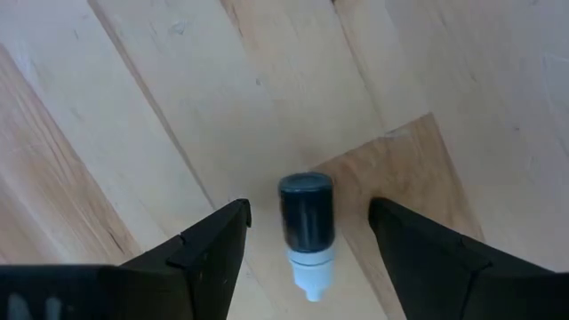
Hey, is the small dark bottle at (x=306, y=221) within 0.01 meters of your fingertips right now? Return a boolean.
False
